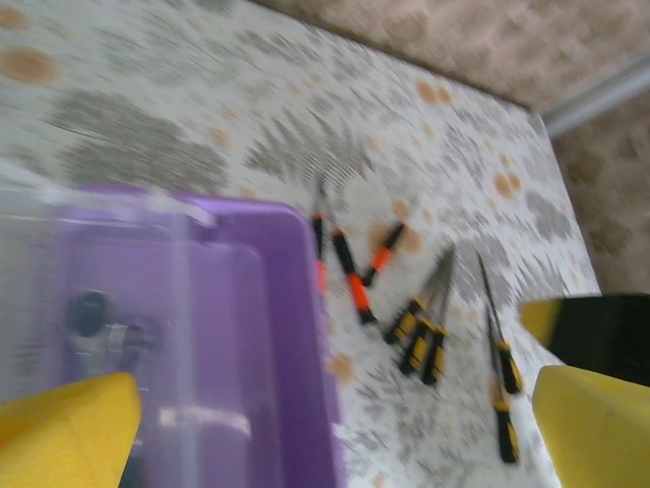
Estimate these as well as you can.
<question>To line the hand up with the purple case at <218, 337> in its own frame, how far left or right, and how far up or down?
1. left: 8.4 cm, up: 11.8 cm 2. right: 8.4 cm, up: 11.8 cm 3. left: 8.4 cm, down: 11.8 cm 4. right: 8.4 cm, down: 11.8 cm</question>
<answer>3</answer>
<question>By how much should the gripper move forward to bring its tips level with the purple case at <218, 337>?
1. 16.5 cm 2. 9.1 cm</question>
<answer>1</answer>
